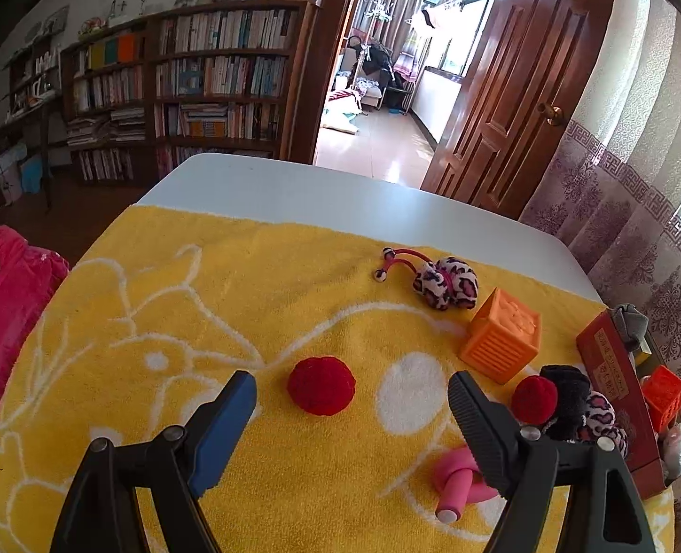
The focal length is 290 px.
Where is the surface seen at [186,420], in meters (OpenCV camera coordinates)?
(-0.100, 0.089, 0.148)

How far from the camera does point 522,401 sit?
0.182m

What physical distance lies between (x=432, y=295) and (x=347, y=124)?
301.1 cm

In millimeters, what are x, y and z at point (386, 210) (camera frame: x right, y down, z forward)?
(64, -94, 397)

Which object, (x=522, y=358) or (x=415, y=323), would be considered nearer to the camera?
(x=522, y=358)

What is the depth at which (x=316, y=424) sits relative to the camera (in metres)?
0.168

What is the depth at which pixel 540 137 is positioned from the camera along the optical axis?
75.0cm

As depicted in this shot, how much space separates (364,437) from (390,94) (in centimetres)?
471.8

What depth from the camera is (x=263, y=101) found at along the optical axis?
1.177 meters

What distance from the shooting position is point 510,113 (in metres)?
0.898

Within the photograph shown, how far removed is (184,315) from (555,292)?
18.48 inches

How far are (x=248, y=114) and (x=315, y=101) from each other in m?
0.356

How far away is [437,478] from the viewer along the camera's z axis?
14.0cm

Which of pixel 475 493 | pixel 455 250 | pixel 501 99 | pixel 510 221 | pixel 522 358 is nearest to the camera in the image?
pixel 475 493

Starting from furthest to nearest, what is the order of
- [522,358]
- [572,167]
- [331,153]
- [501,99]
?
[331,153], [501,99], [572,167], [522,358]

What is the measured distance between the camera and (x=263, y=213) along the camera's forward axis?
0.333 m

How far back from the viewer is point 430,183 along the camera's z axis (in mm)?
1636

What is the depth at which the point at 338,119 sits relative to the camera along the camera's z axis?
2748mm

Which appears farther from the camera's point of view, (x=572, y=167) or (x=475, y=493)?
(x=572, y=167)

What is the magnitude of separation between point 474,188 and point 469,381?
1.294 m

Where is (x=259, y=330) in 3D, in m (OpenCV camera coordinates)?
(-0.062, 0.041, 0.213)

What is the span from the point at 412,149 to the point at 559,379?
3.114 m

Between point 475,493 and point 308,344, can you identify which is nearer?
point 475,493
